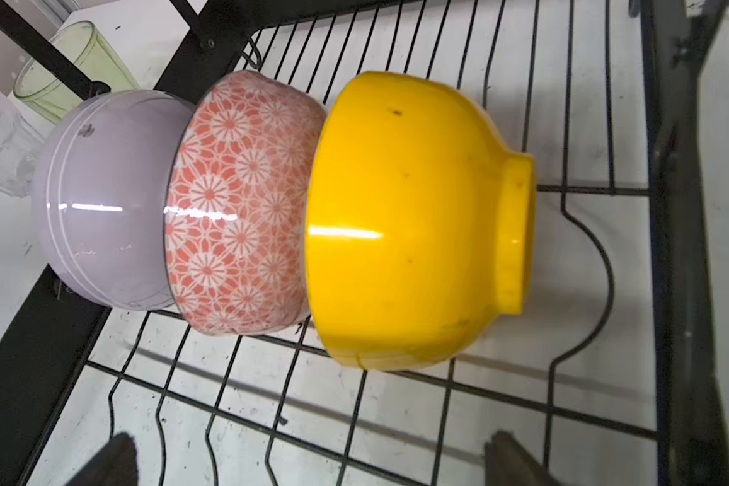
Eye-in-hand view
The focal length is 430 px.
Distance check: which is closer to the gripper's fingertips, the yellow glossy bowl at (420, 212) or the lilac bowl at (105, 159)?
The yellow glossy bowl.

In the frame, are the gripper jaws left or right of the pink flower-patterned bowl at (244, 162)?
Right.

To widen the gap from the pink flower-patterned bowl at (244, 162), which vertical direction should the gripper move in the picture?
Down.

